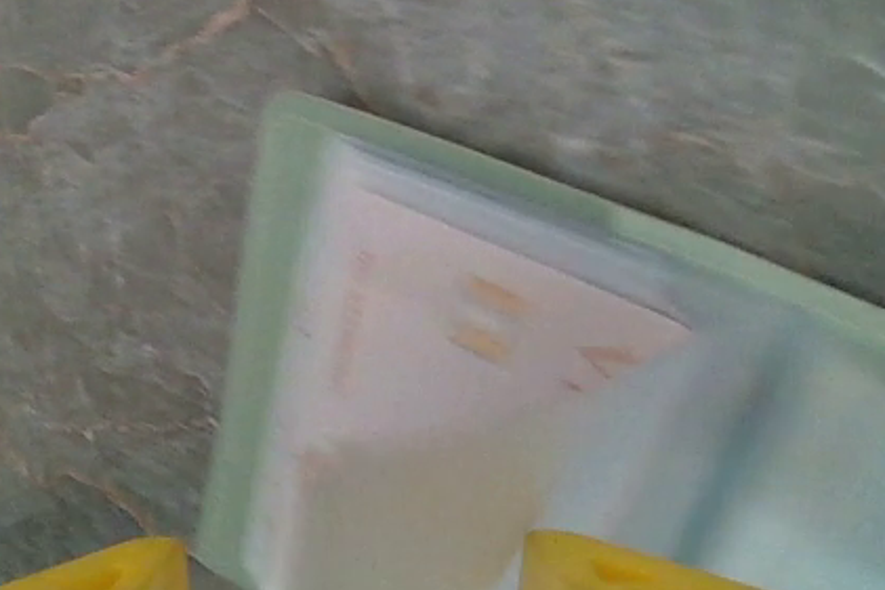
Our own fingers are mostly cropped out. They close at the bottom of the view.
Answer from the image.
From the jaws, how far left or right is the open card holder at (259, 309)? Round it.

About 0.02 m to the left.

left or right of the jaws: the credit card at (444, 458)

I'd say right.

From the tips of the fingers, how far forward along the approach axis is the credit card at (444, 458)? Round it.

0.03 m or so.

